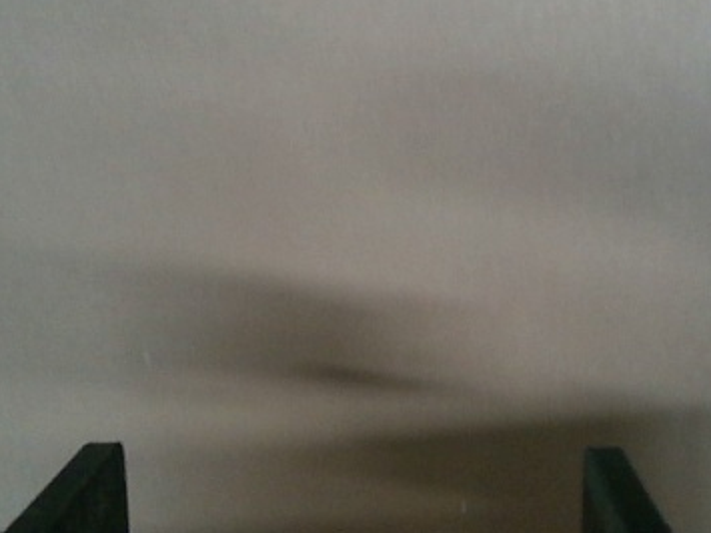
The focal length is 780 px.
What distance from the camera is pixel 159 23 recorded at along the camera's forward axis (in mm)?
173

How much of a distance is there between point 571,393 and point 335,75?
0.343 feet

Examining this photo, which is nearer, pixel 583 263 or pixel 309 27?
pixel 309 27

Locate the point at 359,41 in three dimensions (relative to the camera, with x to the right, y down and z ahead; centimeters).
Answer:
(0.1, -5.1, 17.3)

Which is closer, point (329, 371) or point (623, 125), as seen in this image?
point (623, 125)

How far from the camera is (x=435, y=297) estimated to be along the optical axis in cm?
19.8

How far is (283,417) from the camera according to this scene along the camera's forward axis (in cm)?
21.2

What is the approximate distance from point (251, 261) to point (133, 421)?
2.24 inches

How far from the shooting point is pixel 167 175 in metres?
0.19

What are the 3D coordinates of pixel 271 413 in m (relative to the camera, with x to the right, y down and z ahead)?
(-0.022, 0.039, 0.212)

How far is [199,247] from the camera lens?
19.4 cm

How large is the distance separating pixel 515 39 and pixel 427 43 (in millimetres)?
20

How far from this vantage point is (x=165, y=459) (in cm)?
21.8

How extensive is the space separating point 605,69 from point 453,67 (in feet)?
0.12

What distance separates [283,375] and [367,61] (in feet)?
0.28

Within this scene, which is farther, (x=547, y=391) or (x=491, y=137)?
(x=547, y=391)

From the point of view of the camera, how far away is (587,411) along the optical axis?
0.21 meters

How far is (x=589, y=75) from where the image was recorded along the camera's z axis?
0.17m

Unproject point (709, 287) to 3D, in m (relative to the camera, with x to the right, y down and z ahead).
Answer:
(0.091, 0.005, 0.194)

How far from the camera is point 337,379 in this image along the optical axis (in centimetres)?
20.7

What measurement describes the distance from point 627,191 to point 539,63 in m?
0.04
